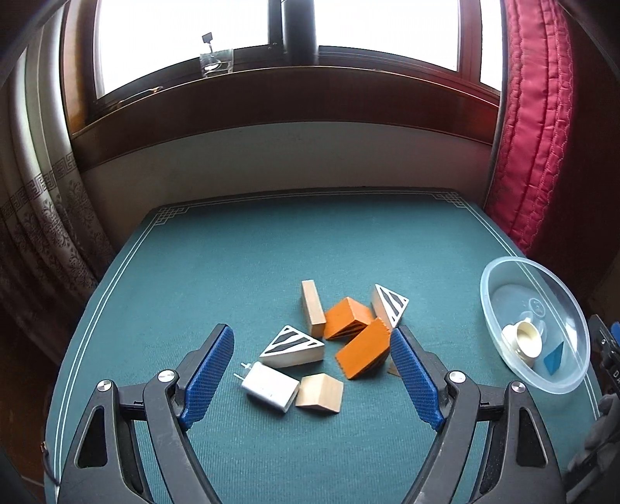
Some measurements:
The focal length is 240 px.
I'm wondering how far pixel (383, 304) is from the teal table cloth @ (232, 271). Report lengths in centimetres. Just the number.
=> 20.2
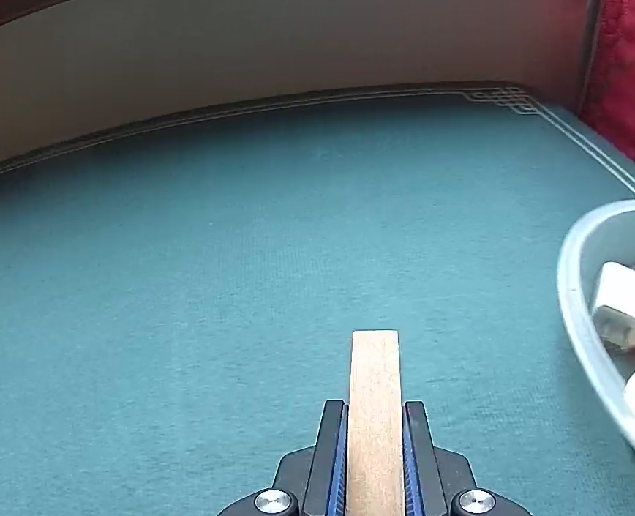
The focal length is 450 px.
I'm wondering how far pixel (462, 404) is from the long brown wooden block @ (375, 430). Report lengths in centimetres. Just the number.
=> 9.5
